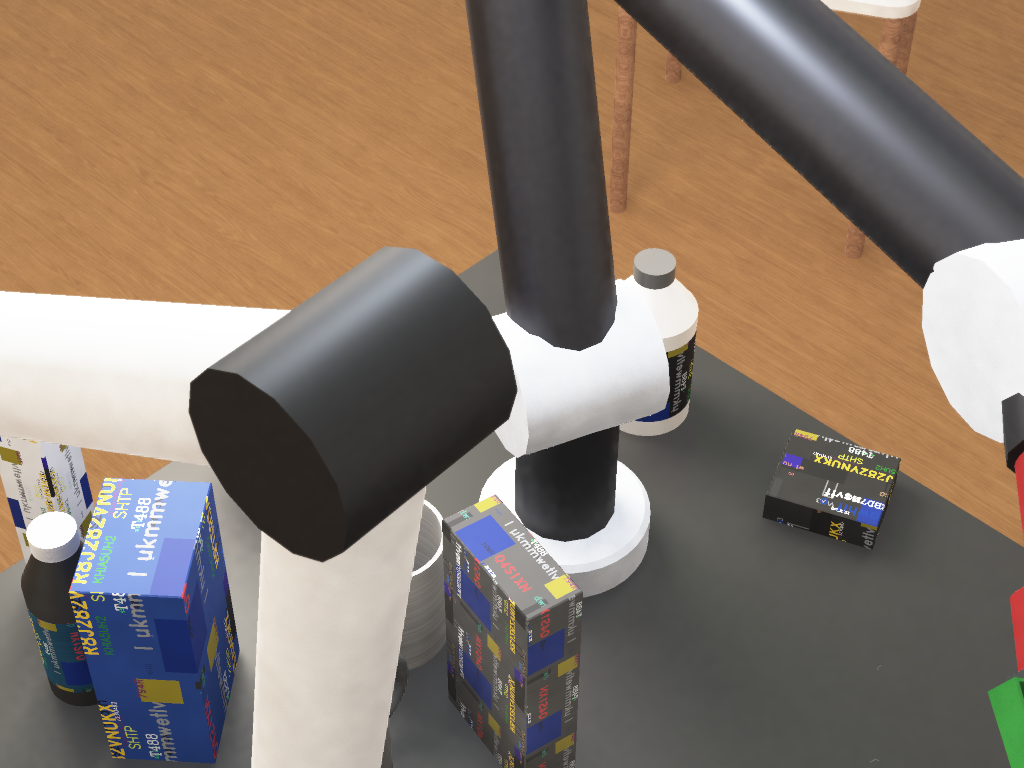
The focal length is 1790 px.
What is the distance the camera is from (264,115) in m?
3.054

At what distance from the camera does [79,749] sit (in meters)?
1.144

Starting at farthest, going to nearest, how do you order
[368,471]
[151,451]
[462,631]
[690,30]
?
[462,631] > [690,30] > [151,451] > [368,471]

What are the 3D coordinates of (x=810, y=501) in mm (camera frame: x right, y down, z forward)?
(211, 83, 1264)

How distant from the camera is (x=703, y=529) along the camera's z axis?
4.198 ft

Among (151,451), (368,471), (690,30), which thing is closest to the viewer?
(368,471)

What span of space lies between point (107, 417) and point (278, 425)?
4.34 inches

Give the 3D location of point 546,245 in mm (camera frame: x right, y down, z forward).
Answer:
(21, -84, 1081)

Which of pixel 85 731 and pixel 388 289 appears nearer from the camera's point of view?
pixel 388 289

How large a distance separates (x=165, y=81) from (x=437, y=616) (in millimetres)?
2141

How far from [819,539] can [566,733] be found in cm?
27.4

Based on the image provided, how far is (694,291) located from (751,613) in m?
1.536

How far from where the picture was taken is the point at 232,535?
127.5cm

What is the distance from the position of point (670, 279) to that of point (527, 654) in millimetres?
355

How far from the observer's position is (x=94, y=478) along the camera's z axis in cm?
244.5

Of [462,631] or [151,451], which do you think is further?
[462,631]

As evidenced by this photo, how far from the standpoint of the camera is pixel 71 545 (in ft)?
3.561

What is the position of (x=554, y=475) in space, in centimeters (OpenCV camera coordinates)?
(2.8, 6.0, 118.1)

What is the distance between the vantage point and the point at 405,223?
2.844 meters

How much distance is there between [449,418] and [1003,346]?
33.5 centimetres

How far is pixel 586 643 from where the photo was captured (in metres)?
1.206

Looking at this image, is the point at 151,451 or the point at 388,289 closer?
the point at 388,289

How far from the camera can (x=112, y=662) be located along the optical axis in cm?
106.8
